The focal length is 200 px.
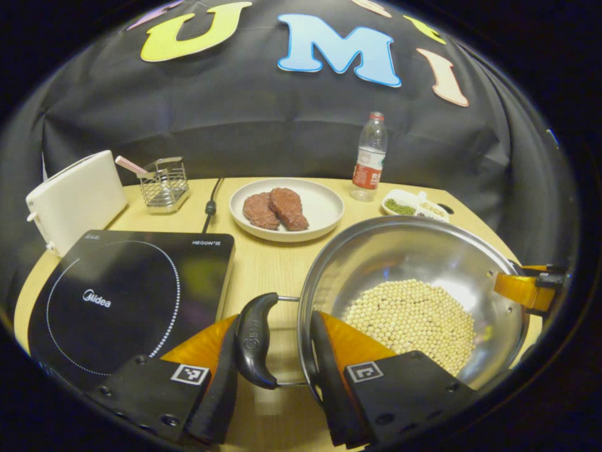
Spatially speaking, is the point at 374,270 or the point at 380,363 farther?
the point at 374,270

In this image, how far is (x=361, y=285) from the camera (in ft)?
0.724

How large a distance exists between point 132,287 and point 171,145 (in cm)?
48.6

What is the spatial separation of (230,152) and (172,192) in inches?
8.65

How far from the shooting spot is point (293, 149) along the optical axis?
0.520 metres

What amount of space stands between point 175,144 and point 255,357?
588 millimetres

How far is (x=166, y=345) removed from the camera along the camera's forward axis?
103 mm

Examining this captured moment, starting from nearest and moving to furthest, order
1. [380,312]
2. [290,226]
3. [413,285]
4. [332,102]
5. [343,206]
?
[380,312] < [413,285] < [290,226] < [343,206] < [332,102]

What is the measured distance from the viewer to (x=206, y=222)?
299 mm

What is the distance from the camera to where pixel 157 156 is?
1.457ft

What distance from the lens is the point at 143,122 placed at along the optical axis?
1.188ft

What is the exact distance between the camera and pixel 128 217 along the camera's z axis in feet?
1.117

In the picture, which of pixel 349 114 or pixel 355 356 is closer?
pixel 355 356

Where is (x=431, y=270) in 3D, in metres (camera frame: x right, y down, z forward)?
(0.188, 0.070, 0.237)

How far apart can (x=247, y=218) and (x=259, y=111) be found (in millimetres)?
335

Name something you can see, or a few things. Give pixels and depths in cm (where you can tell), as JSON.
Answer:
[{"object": "induction cooktop", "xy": [130, 295], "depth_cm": 12.9}, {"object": "wire rack", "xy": [162, 183]}, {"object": "white toaster", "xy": [76, 198]}]

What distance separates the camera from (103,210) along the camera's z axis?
0.896 ft

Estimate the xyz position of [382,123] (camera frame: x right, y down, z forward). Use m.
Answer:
(0.192, -0.256, 0.370)
